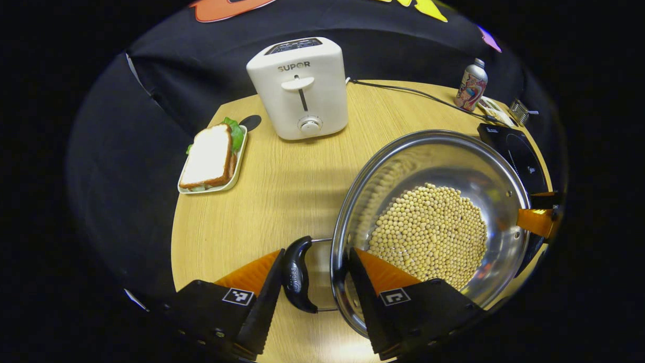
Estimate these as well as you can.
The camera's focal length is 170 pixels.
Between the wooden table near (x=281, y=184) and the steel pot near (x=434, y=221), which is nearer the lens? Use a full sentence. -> Checking the steel pot near (x=434, y=221) against the wooden table near (x=281, y=184), the one with less depth is the steel pot.
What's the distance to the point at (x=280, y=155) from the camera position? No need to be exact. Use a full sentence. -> The point at (x=280, y=155) lies at roughly 10 inches from the camera.
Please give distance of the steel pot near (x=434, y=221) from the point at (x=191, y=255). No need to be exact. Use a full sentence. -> A straight line from the steel pot near (x=434, y=221) to the point at (x=191, y=255) would be 13 inches long.
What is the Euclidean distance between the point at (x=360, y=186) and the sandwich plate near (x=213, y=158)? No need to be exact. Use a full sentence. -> As the crow flies, the point at (x=360, y=186) to the sandwich plate near (x=213, y=158) is 8 inches.
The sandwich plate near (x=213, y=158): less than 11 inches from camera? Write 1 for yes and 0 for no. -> 1
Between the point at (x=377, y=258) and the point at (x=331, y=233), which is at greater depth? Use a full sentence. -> Of the two, the point at (x=377, y=258) and the point at (x=331, y=233), the farther is the point at (x=331, y=233).
